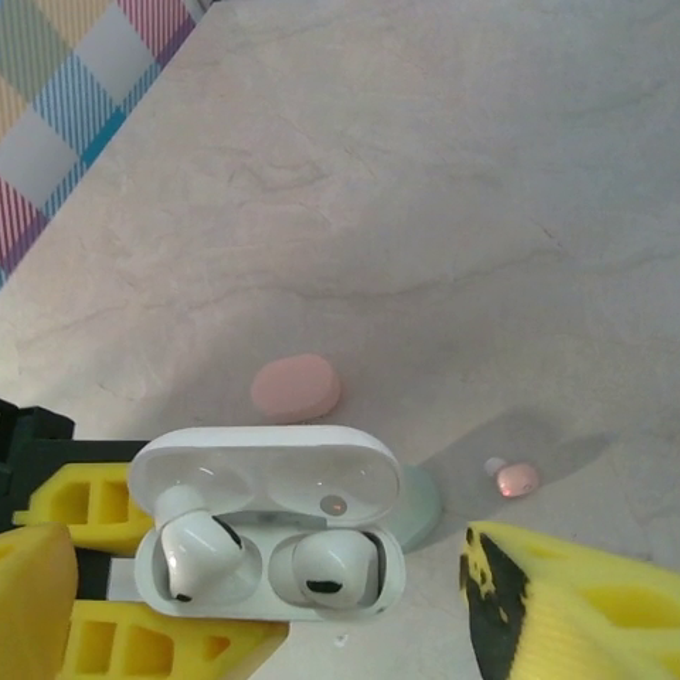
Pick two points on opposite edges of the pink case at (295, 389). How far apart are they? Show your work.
Physical size ≈ 6.2 cm
Edge pixels: (251, 397), (342, 382)
Size in the image = sqrt((342 - 251)^2 + (397 - 382)^2) = 92 px
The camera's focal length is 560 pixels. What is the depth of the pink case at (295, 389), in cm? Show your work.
Depth = focal length * physical size / size in the image = 560 * 6.2 / 92 = 37.7 cm
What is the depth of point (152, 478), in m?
0.122
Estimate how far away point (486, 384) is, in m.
0.338
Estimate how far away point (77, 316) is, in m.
0.543
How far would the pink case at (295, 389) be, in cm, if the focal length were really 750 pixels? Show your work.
Depth = focal length * physical size / size in the image = 750 * 6.2 / 92 = 50.5 cm
